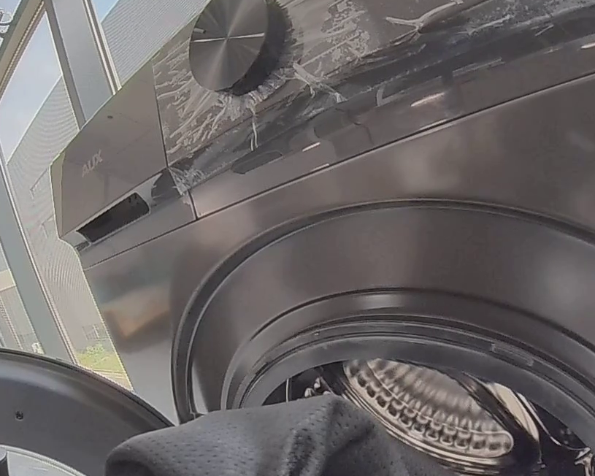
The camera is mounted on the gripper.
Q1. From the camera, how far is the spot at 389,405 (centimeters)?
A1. The camera is separated from the spot at 389,405 by 59.0 cm.

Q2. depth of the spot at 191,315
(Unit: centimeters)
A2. In this image, the depth of the spot at 191,315 is roughly 28.5 cm.

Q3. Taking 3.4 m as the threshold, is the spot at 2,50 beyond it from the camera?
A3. Nope

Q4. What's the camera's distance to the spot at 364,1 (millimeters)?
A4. The depth of the spot at 364,1 is 152 mm.

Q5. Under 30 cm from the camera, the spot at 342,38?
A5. Yep

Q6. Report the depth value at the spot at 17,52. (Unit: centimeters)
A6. The spot at 17,52 has a depth from the camera of 166.3 cm.

